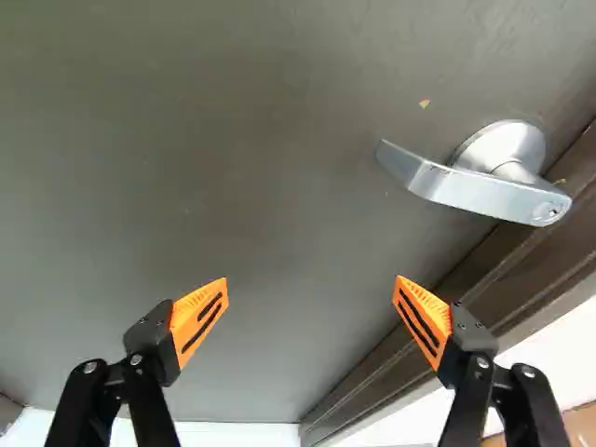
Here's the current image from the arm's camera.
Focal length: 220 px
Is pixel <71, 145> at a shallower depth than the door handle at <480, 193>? no
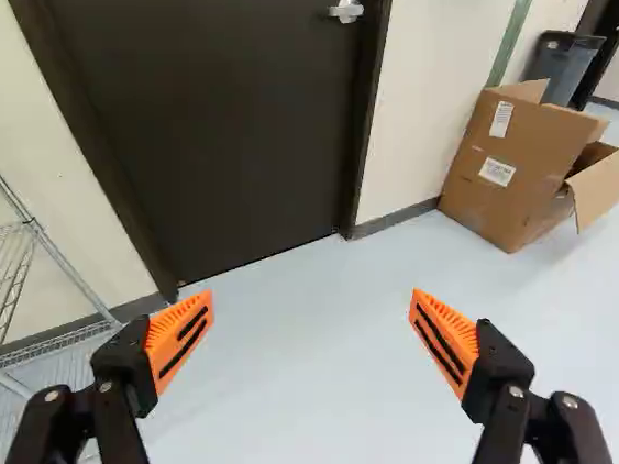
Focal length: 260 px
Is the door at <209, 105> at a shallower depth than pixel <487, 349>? no
